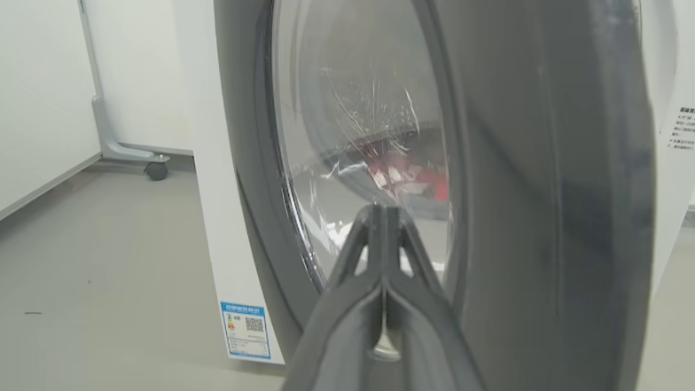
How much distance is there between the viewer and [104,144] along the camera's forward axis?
128.2cm

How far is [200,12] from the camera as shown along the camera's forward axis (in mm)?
464

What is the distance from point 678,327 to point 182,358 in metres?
0.89

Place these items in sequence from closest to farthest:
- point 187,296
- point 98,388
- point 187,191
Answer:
point 98,388, point 187,296, point 187,191

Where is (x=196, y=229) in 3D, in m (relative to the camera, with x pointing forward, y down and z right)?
(1.064, 0.079, -0.352)

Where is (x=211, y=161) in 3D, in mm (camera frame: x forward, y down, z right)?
(544, -41, -164)

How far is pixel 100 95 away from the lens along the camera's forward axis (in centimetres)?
123.3

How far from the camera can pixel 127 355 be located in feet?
2.40

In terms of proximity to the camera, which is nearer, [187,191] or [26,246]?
[26,246]

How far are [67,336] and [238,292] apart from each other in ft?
1.18

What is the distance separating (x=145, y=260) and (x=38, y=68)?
0.51 meters

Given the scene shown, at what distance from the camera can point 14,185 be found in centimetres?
100.6

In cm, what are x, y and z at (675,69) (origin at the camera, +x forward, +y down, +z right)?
(38.6, -12.2, 31.9)

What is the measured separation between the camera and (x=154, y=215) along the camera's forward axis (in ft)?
3.70

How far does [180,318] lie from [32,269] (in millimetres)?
369

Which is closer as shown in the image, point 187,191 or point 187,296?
point 187,296

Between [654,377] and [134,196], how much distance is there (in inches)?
48.62

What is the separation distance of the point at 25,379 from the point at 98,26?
2.783 ft

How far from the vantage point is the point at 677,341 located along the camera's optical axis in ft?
2.41

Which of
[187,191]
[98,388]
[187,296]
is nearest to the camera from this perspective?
[98,388]

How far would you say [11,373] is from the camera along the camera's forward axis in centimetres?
70.0

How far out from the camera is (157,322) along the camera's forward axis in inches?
31.52
